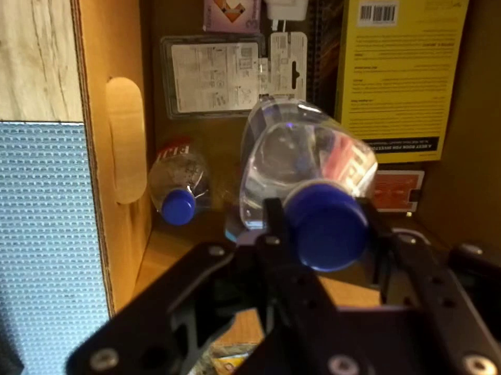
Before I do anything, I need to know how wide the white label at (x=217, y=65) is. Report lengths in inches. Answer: 3.8 inches
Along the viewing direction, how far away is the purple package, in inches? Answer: 15.5 inches
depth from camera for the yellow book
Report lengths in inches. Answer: 16.9 inches
